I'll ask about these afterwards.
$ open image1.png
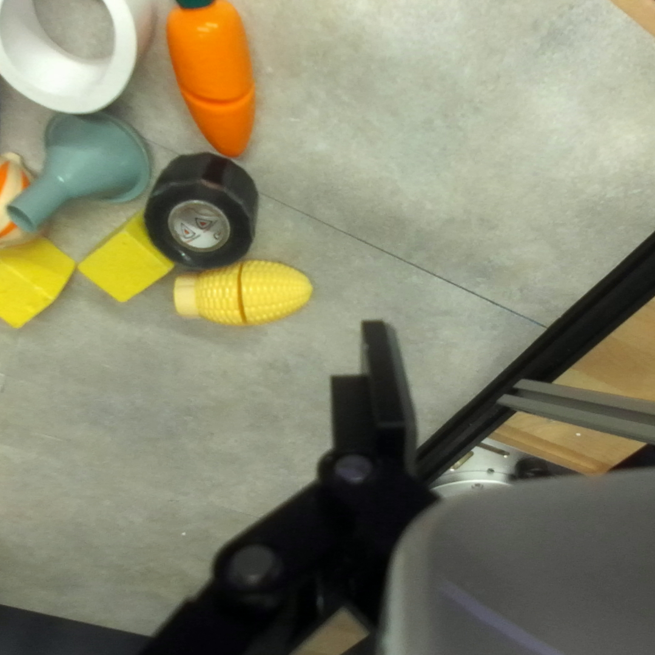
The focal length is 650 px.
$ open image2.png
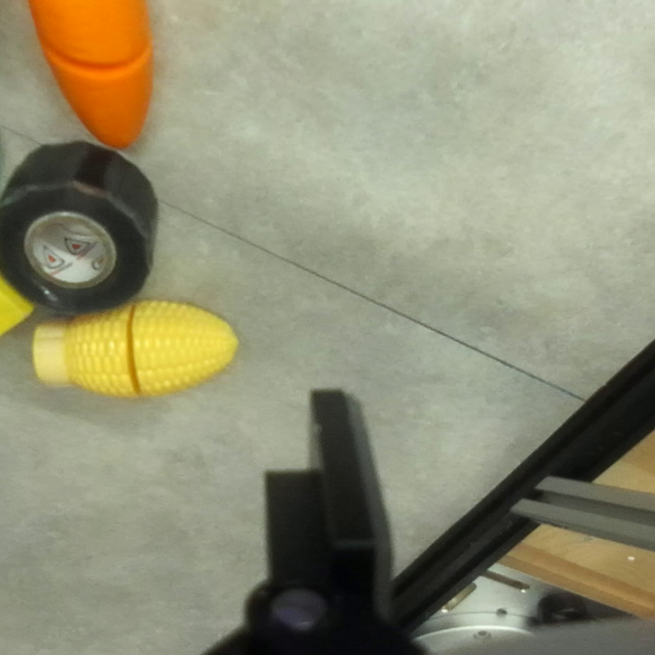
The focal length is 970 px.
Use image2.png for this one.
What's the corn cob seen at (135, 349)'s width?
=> 35 mm
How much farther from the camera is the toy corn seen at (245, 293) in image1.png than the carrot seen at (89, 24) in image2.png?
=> 83 mm
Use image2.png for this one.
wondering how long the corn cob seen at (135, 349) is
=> 79 mm
